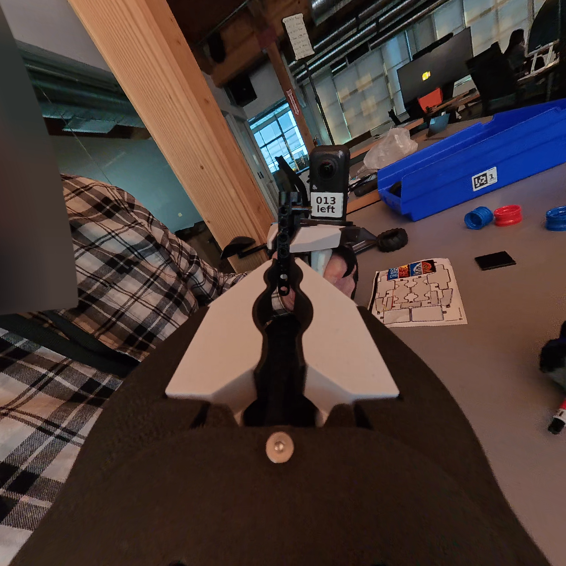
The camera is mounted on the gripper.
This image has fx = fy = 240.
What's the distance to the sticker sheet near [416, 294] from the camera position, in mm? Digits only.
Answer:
323
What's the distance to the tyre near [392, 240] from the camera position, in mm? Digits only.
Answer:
441
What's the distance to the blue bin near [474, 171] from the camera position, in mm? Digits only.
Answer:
450
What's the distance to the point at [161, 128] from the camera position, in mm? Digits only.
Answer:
683
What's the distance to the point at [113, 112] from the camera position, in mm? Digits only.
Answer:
2863
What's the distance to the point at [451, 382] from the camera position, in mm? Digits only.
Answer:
208
